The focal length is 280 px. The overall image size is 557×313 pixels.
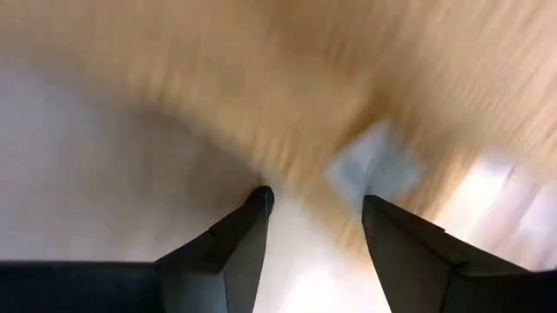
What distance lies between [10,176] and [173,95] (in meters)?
0.050

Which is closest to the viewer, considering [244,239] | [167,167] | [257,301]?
[244,239]

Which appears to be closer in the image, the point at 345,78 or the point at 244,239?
the point at 244,239

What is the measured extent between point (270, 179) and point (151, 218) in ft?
0.147

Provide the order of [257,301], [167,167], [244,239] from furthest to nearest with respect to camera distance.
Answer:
[257,301] > [167,167] > [244,239]

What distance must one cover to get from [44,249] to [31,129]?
3.8cm

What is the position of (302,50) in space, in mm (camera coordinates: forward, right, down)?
(100, 8, -39)

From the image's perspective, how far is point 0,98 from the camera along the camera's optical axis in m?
0.073

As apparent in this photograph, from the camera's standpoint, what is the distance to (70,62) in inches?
3.01

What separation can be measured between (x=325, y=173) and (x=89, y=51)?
0.089m

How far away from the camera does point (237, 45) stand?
92 millimetres

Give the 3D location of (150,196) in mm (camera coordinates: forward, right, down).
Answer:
(96, -44, 13)

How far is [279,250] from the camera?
122mm

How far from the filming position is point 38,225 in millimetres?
84

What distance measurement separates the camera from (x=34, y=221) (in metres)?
0.084

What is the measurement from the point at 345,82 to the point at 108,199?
0.305 ft

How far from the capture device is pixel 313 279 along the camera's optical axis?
0.439ft

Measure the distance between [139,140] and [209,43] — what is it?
38mm

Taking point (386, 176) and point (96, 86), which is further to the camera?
point (386, 176)

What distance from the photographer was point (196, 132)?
0.096m

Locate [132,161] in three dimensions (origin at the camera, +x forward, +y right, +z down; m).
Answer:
(0.090, -0.048, 0.000)

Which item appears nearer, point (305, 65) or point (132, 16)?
point (132, 16)

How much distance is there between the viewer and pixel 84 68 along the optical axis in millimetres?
78
